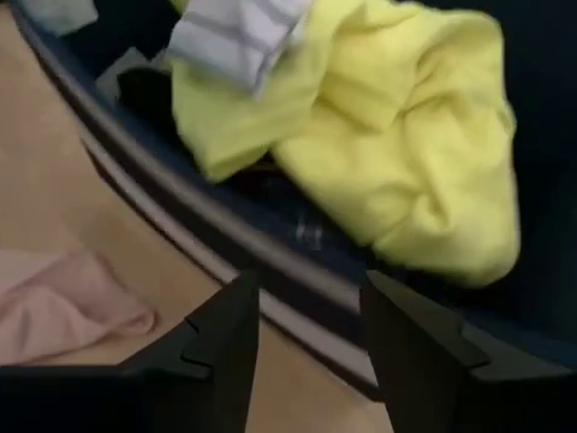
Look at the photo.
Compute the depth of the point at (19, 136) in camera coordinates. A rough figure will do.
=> 0.42 m.
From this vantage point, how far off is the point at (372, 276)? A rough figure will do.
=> 0.10 m.
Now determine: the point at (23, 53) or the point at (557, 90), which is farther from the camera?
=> The point at (23, 53).
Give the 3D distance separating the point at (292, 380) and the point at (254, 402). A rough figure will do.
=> 0.04 m.
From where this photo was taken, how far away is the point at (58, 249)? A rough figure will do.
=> 0.36 m.
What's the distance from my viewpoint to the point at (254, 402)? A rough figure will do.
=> 0.33 m.
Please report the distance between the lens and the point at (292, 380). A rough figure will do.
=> 0.35 m.
